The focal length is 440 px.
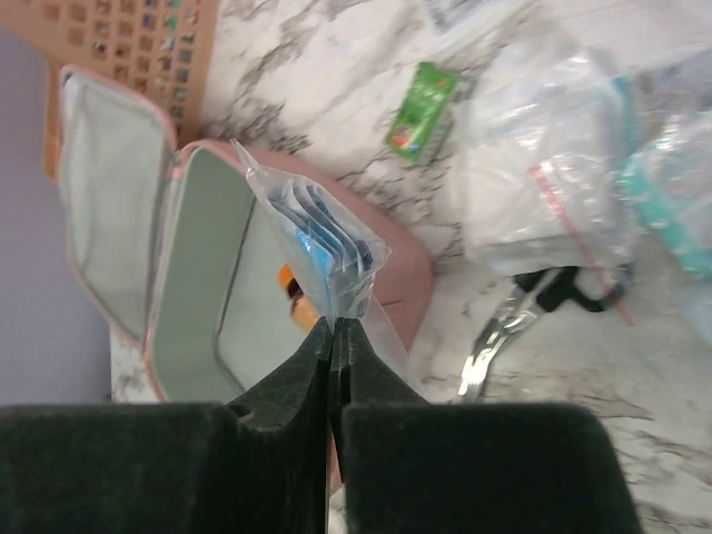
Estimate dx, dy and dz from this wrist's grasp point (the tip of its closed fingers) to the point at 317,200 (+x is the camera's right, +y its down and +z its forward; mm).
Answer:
(-6, -40, -12)

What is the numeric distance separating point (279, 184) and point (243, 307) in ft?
1.061

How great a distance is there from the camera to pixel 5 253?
68.9 centimetres

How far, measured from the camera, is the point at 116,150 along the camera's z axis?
16.40 inches

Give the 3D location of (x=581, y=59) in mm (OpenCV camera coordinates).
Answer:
(117, -110, 227)

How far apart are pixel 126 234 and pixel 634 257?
43.5 cm

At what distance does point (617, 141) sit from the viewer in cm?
20.8

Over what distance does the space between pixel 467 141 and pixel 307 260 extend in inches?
6.86

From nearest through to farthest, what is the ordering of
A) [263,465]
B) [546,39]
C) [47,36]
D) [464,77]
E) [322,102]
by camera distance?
[263,465], [546,39], [464,77], [322,102], [47,36]

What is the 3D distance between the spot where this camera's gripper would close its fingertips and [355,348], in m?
0.041

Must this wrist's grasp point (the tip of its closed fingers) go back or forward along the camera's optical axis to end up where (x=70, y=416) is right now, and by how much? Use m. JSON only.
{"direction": "back", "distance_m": 0.116}

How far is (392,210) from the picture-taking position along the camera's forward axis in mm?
319

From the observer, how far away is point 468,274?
27.8cm

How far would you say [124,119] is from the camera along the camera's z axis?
15.60 inches

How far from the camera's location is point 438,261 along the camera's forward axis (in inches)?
11.53

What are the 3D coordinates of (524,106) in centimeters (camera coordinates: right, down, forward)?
(9.5, -9.3, 24.8)

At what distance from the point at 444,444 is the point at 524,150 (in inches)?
9.22

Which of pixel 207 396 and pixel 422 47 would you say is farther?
pixel 207 396

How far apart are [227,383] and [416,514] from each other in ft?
1.529

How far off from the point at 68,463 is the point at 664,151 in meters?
0.225

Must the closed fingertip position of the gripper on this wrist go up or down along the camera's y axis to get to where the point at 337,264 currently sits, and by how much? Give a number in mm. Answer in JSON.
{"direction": "up", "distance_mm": 20}

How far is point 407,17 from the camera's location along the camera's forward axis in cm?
30.2

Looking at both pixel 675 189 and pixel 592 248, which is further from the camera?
pixel 592 248

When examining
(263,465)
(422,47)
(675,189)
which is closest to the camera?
(263,465)

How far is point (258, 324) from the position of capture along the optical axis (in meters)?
0.428

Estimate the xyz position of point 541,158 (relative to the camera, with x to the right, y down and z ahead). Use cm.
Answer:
(9.6, -5.8, 22.8)
